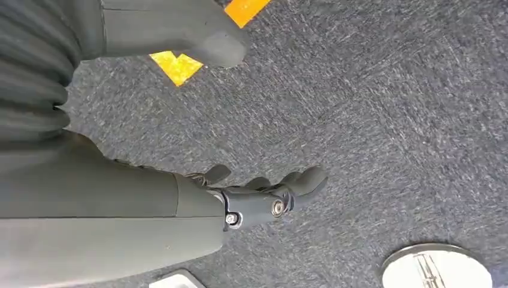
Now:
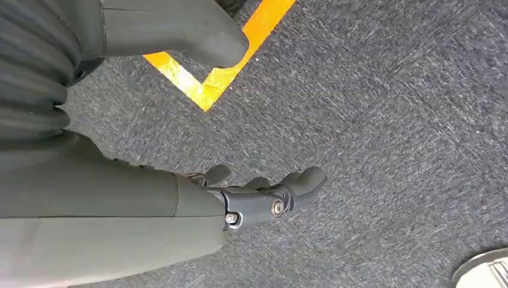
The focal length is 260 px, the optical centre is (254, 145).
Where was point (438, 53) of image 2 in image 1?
[403, 66]
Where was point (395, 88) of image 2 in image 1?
[361, 92]
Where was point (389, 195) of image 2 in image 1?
[341, 189]
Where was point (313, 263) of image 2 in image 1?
[265, 242]
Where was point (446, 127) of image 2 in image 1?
[399, 134]
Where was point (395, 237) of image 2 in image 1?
[341, 226]
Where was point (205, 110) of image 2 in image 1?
[177, 84]
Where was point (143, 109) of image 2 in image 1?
[112, 74]
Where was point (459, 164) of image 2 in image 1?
[404, 168]
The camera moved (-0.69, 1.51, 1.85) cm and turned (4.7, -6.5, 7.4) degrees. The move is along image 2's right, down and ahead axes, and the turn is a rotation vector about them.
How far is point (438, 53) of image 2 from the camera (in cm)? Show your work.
Match in image 1: (403, 66)
Lens distortion: small
Corrected for the turn = (403, 66) rotated by (-4.7, 6.5, -7.4) degrees = (430, 63)
Parallax in y = 63 - 53 = 10 px
Pixels from centre = 63 - 145 = -82 px
Depth = (focal length × move down - pixels from centre × move ahead) / parallax = (260 × 1.51 - (-82) × 1.85) / 10 = (392.6 - (-151.7)) / 10 = 544.3 / 10 = 54.4 cm
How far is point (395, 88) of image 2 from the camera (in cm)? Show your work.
Match in image 1: (361, 92)
Lens distortion: small
Corrected for the turn = (361, 92) rotated by (-4.7, 6.5, -7.4) degrees = (388, 96)
Parallax in y = 96 - 88 = 8 px, too small to triangulate
Depth ≈ 59.2 cm
